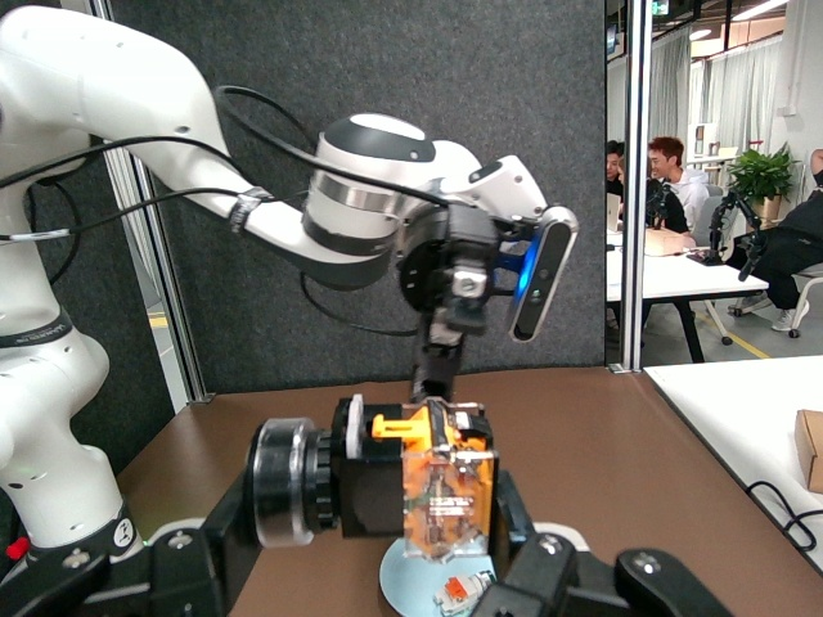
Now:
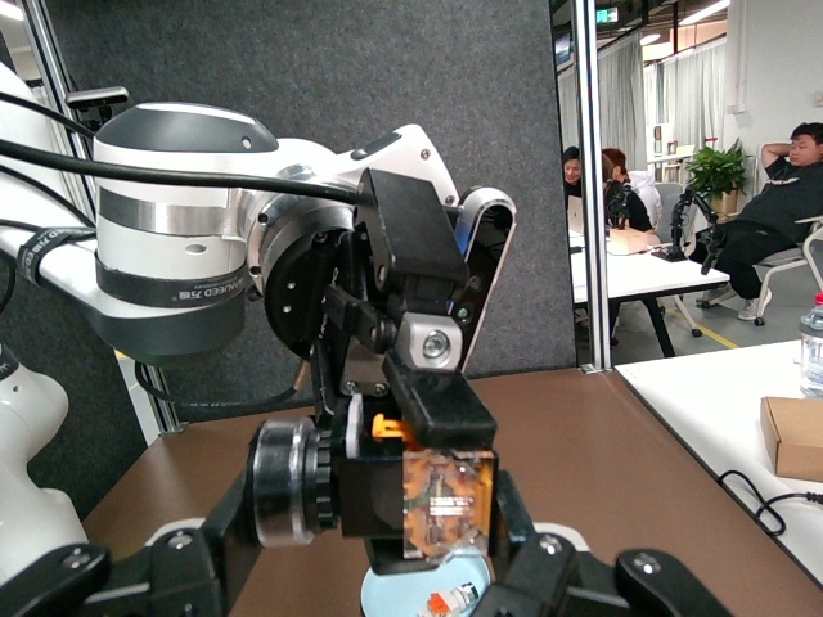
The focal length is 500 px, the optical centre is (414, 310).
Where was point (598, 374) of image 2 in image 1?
[626, 374]
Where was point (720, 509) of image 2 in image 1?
[747, 519]
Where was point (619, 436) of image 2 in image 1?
[645, 438]
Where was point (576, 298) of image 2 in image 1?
[609, 297]
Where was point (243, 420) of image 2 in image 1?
[268, 396]
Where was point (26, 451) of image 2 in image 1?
[69, 409]
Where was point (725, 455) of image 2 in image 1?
[755, 465]
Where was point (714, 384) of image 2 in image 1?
[746, 393]
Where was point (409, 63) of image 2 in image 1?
[456, 47]
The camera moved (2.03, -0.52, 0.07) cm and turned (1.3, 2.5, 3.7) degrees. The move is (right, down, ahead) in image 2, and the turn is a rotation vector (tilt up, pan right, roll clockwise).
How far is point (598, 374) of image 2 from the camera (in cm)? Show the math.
Match in image 1: (626, 374)
Lens distortion: small
Corrected for the turn = (626, 374) rotated by (-1.3, -2.5, -3.7) degrees = (605, 371)
Disparity in x = 605 - 598 = 7 px, too small to triangulate
Estimated depth ~ 128.1 cm
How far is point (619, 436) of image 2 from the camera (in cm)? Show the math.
Match in image 1: (645, 438)
Lens distortion: small
Corrected for the turn = (645, 438) rotated by (-1.3, -2.5, -3.7) degrees = (628, 433)
Disparity in x = 628 - 619 = 9 px, too small to triangulate
Estimated depth ~ 100.9 cm
